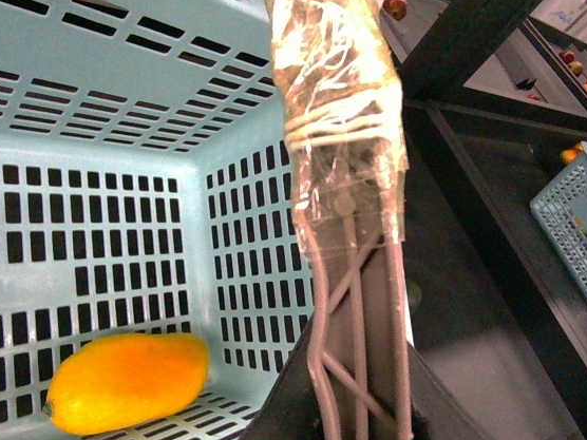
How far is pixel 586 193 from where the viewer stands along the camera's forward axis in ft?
3.394

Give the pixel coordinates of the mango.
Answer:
(127, 380)

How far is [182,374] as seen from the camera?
0.958ft

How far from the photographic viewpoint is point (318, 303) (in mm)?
71

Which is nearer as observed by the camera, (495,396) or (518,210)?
(495,396)

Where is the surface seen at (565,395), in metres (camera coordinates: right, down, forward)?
(0.518, 0.333, 0.770)

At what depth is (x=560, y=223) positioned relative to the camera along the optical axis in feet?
3.654

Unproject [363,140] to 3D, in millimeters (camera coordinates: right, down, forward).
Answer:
(12, -13, 71)

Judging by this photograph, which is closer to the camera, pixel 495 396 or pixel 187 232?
pixel 187 232

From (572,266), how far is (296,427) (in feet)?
4.233

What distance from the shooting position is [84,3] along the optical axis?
0.183 metres

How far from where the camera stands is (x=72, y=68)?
0.225 m

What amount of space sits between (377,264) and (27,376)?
300 mm

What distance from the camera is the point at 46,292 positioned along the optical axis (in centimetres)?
29.5

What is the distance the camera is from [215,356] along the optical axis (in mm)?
361

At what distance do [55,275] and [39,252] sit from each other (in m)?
0.019

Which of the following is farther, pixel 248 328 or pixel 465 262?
pixel 465 262
